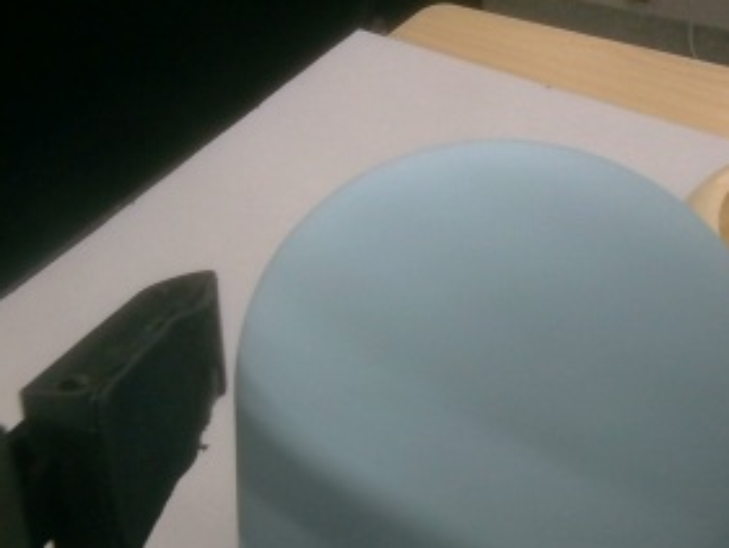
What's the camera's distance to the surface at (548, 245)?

approx. 6.9 cm

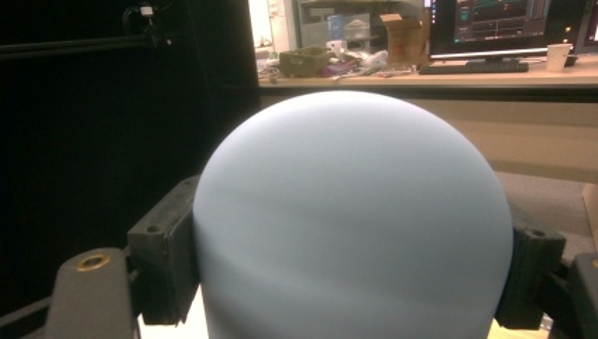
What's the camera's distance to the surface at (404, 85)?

approx. 104.1 cm

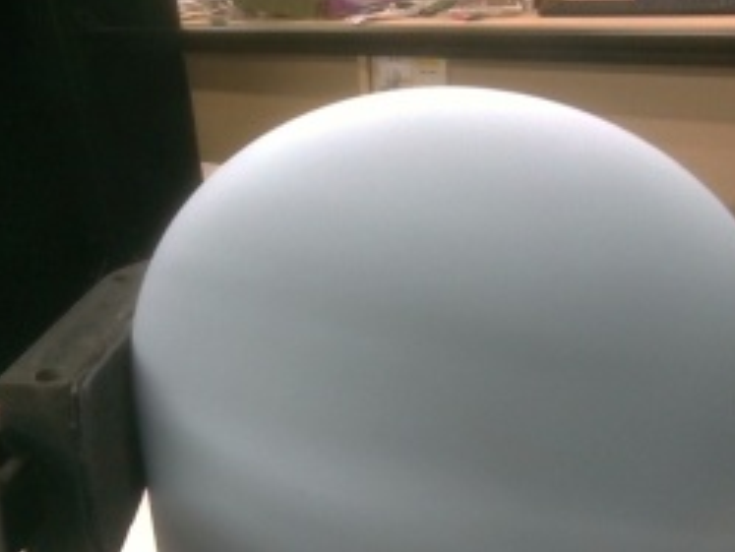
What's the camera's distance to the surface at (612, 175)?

approx. 6.7 cm

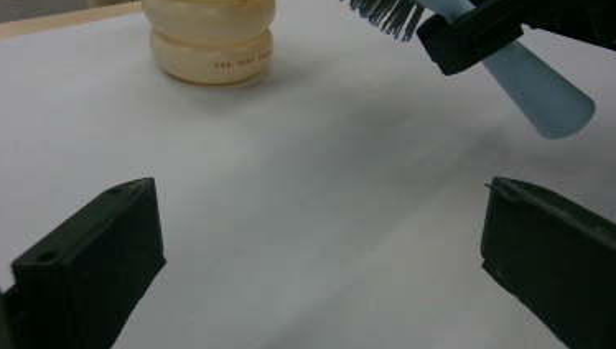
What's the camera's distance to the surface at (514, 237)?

approx. 8.5 cm

